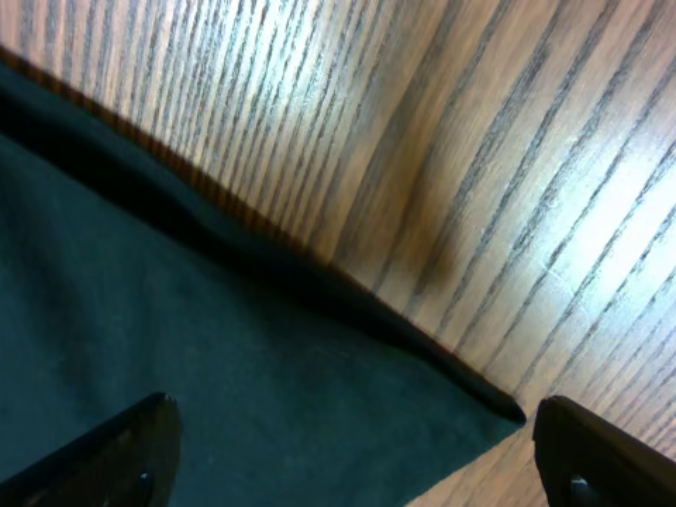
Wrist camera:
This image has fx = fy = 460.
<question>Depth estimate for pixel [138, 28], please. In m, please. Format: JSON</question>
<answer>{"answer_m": 0.107}</answer>
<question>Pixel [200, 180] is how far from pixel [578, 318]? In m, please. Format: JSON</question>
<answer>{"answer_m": 0.110}</answer>
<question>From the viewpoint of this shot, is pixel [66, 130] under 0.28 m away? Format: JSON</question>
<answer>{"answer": true}</answer>
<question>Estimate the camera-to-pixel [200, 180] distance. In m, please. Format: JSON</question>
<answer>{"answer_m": 0.122}</answer>
